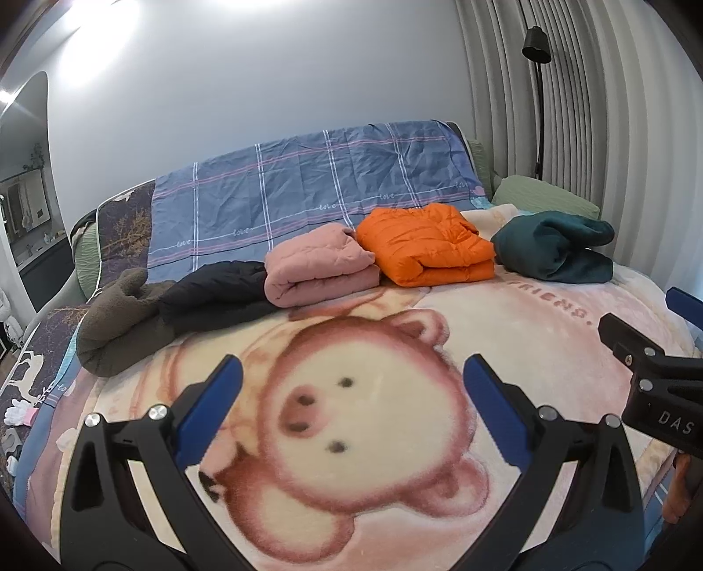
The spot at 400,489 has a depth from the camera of 18.7cm.
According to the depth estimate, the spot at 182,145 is 101.2cm from the camera.
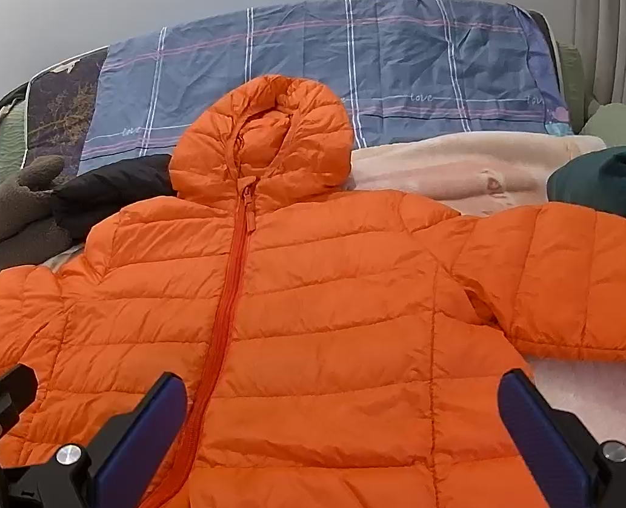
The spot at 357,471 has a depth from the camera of 16.7cm.
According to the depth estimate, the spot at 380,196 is 39.9cm from the camera.
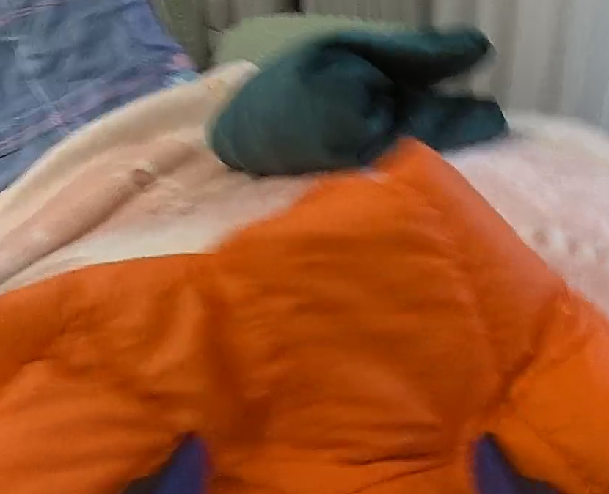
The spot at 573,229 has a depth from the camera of 27.0cm.
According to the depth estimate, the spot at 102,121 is 58.6cm from the camera.
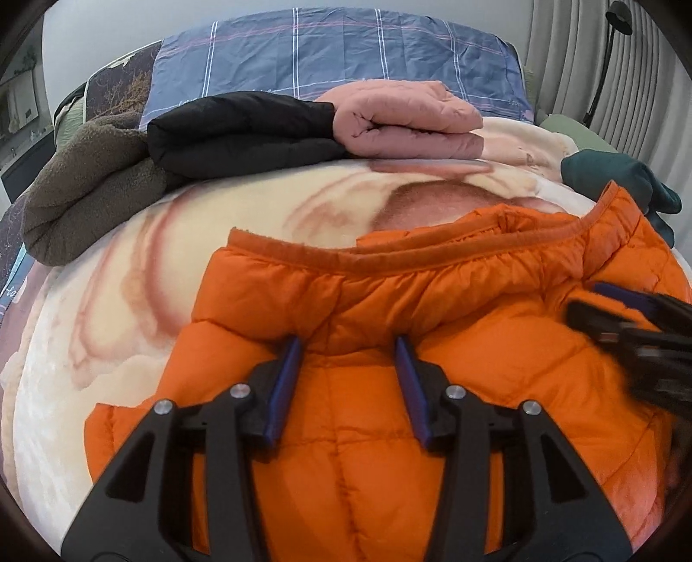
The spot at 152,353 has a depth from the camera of 12.5cm.
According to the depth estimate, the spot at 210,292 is 10.6cm from the camera.
